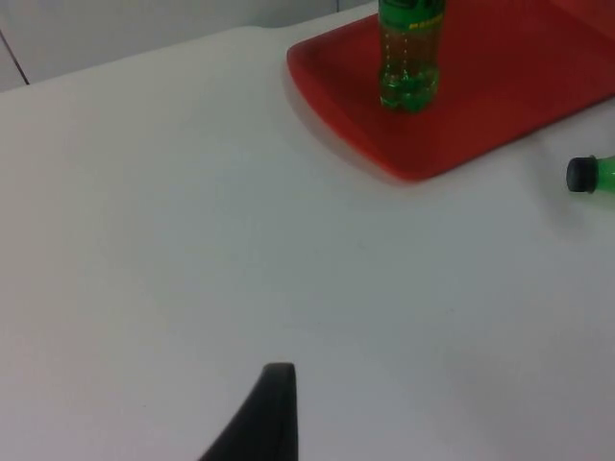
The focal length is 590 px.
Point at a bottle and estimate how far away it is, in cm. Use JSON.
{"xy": [410, 23], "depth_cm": 52.6}
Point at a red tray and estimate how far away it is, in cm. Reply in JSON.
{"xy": [524, 64], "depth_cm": 64.7}
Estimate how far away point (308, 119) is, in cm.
62.1
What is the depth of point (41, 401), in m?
0.436
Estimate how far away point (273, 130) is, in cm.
61.4
